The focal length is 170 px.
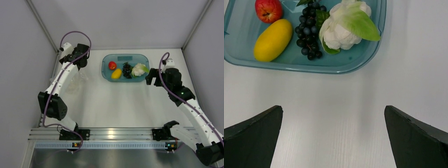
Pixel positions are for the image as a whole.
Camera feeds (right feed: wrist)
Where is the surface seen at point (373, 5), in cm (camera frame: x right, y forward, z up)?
(7.8, 35.5, 16.1)

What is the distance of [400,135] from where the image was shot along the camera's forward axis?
114mm

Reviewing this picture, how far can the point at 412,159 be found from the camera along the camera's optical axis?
0.318 feet

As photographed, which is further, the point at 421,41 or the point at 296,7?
the point at 296,7

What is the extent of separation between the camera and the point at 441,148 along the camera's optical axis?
0.232 ft

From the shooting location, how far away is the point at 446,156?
67mm

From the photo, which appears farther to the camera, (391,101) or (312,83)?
(312,83)

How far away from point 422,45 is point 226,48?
0.433m

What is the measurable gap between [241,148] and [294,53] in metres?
0.368

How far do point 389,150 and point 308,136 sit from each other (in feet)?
0.562

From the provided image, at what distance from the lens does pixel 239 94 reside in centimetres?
44.5

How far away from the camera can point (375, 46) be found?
30.2 centimetres

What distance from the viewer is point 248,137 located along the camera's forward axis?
9.1 centimetres

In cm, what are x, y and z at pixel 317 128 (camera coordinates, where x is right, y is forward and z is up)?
(-4.1, 37.6, -9.7)

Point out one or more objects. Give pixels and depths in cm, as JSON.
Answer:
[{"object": "teal tray", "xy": [341, 67], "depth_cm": 30.9}]

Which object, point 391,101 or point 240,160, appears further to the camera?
point 391,101

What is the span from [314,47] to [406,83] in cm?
21.5

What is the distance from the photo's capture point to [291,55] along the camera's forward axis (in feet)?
1.421
